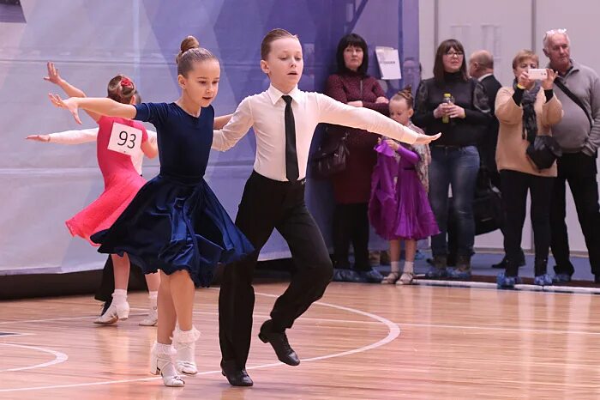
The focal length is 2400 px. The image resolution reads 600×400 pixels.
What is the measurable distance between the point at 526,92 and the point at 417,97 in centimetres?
141

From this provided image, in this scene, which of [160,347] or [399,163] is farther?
[399,163]

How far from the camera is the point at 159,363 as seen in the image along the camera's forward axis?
10.2 meters

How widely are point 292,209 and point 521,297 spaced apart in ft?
21.9

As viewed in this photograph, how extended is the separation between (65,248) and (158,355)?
255 inches

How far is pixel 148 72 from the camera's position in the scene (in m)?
17.2

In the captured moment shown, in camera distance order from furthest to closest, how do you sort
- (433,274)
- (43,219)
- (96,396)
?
(433,274), (43,219), (96,396)

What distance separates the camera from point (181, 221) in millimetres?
9970

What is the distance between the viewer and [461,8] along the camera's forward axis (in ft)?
78.1

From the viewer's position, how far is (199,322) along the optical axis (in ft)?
47.4

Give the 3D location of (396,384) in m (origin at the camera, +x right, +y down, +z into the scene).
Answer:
(0.41, 0.78, 10.17)

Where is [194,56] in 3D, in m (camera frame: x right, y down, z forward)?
(-0.45, -0.62, 10.30)

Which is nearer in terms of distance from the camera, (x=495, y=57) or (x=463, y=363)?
(x=463, y=363)

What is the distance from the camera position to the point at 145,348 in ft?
40.9

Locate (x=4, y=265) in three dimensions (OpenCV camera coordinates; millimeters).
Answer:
(-1963, 436, 15964)

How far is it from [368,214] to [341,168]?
19.7 inches

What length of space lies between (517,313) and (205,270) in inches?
219

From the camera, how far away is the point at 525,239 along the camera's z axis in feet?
76.0

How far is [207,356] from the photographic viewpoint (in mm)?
11912

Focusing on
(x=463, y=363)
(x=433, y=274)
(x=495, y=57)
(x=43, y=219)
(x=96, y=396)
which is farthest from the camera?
(x=495, y=57)

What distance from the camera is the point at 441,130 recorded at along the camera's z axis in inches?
729

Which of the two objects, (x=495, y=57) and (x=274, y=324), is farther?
(x=495, y=57)

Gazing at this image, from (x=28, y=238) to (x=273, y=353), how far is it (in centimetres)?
439
